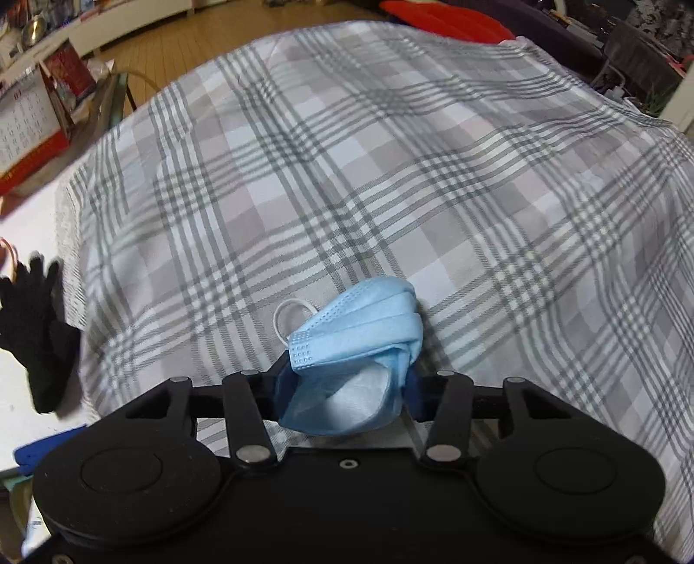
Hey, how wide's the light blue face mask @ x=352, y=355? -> ~0.052 metres
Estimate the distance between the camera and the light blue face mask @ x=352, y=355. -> ~0.130 metres
